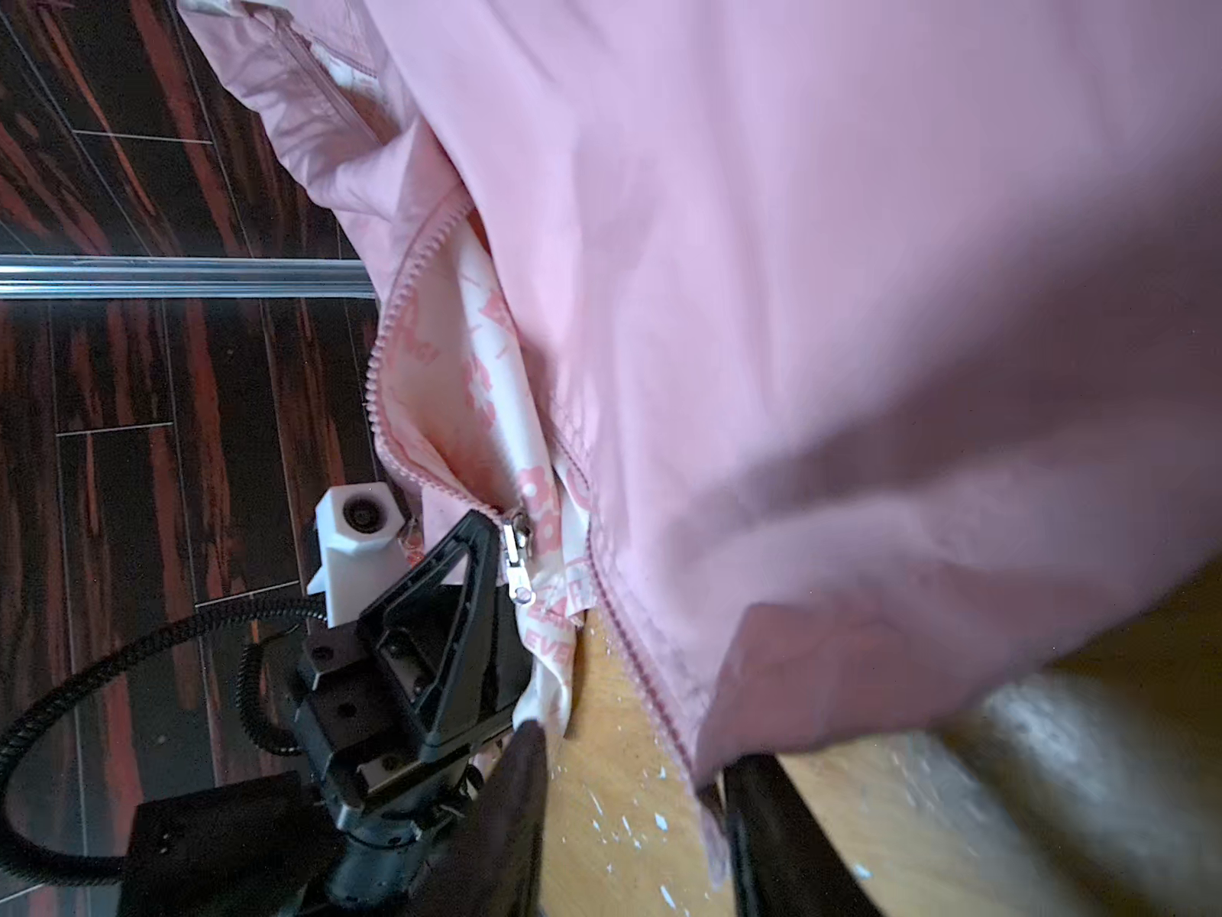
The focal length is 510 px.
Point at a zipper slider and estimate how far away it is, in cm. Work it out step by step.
Location: (514, 529)
Endpoints: (514, 514), (520, 605)
Span in pixels = sqrt((520 - 514)^2 + (605 - 514)^2) = 91 px
Actual span ≈ 3.5 cm
Distance from the camera = focal length * actual span / span in pixels = 510 * 3.5 / 91 = 19.6 cm
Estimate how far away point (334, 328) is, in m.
0.803
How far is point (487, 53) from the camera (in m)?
0.132
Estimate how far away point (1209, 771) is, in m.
0.058
